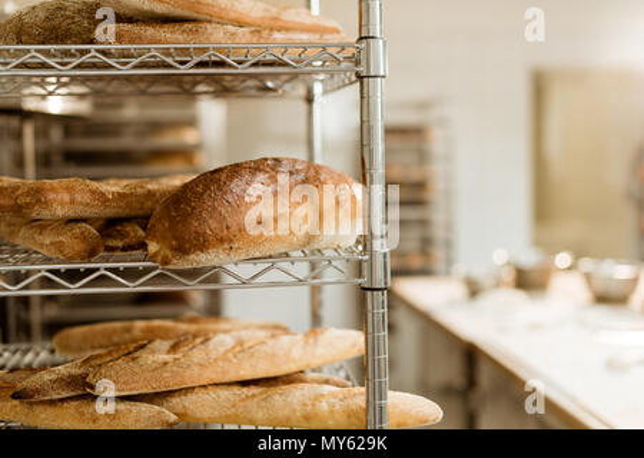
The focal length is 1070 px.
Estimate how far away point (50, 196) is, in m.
1.349
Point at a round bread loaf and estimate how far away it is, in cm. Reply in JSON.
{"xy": [255, 213], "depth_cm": 131.3}
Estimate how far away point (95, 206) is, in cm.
137.8
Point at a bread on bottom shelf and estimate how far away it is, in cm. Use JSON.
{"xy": [291, 407], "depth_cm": 137.6}
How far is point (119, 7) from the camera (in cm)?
133.6
